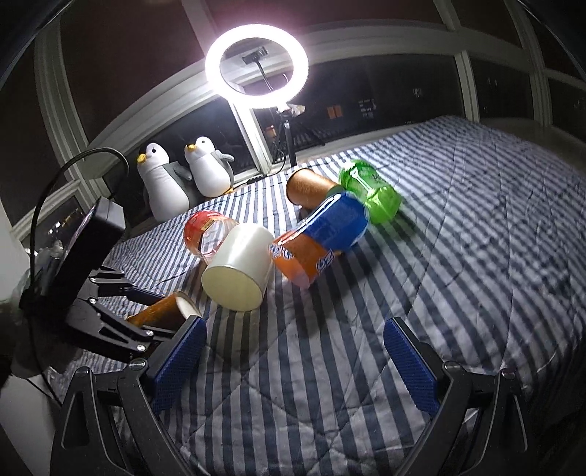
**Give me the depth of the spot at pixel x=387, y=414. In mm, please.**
132 mm

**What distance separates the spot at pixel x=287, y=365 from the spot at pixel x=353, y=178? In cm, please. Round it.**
27 cm

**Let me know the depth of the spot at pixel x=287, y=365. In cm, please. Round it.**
19 cm

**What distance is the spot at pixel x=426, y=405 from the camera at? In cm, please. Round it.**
6 cm

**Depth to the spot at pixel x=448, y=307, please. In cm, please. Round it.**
18 cm

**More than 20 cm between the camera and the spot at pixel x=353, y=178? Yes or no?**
yes

